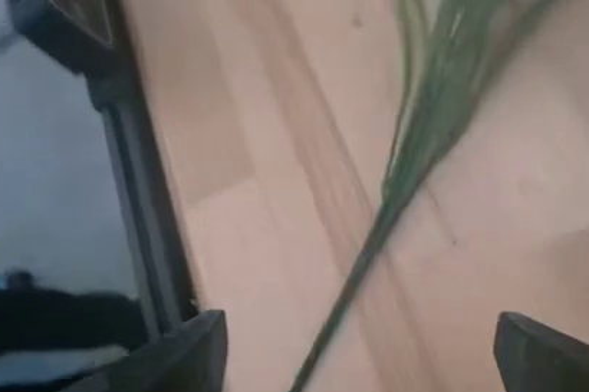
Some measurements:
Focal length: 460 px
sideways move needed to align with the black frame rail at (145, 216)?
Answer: I'd say 10.5 centimeters left.
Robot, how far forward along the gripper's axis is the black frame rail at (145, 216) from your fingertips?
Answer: Roughly 13.8 centimeters ahead of the tips.
